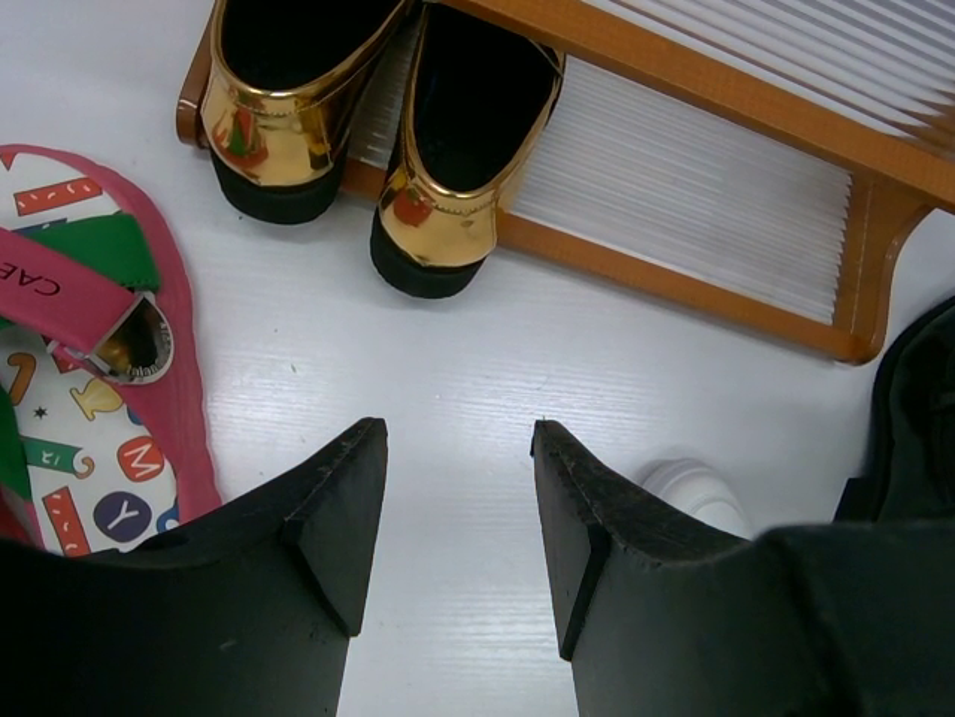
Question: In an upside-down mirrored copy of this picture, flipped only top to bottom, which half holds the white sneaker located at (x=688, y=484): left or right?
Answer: right

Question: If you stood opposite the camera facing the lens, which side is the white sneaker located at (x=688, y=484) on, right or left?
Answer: left

